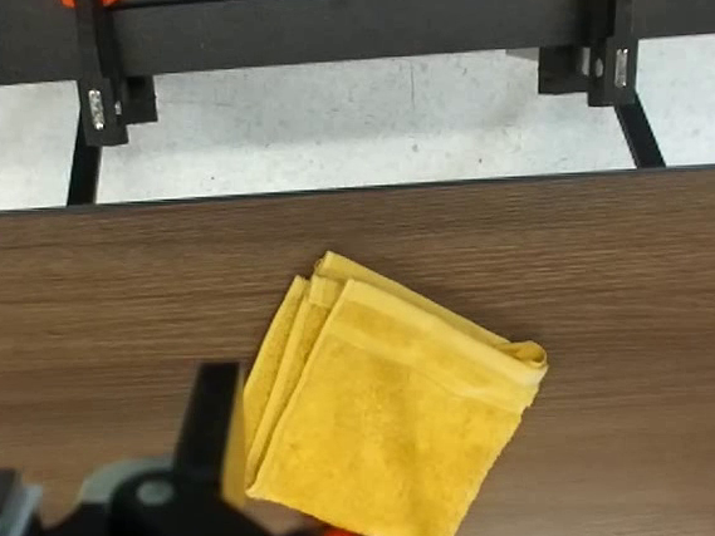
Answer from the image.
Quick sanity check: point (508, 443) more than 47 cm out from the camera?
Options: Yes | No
Yes
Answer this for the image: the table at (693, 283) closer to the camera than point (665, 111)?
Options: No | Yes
Yes
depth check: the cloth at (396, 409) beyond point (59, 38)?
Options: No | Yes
Yes
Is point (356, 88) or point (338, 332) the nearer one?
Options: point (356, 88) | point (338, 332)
point (338, 332)
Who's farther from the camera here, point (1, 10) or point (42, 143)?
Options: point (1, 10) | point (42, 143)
point (42, 143)
